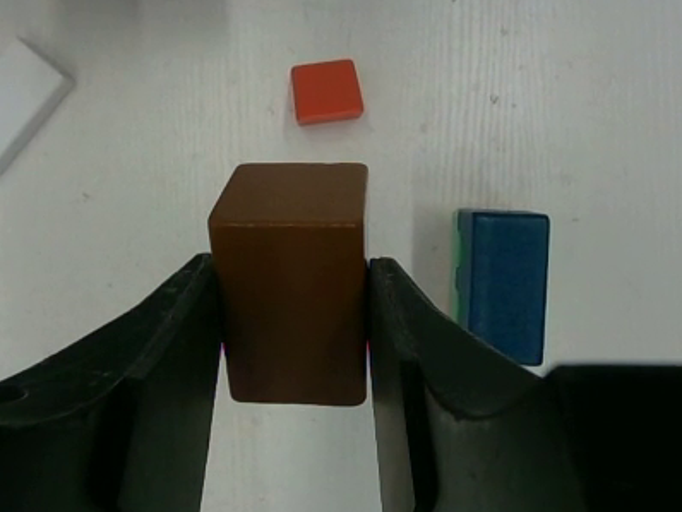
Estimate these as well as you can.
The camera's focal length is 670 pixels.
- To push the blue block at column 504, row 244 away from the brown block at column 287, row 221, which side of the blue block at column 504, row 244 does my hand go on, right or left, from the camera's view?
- Left.
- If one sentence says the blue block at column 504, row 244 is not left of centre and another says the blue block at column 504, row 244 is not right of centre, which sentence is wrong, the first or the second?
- The second.
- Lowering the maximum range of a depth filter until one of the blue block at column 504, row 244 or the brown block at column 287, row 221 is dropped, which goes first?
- The blue block.
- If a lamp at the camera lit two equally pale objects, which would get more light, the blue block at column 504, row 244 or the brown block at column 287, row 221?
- The brown block.
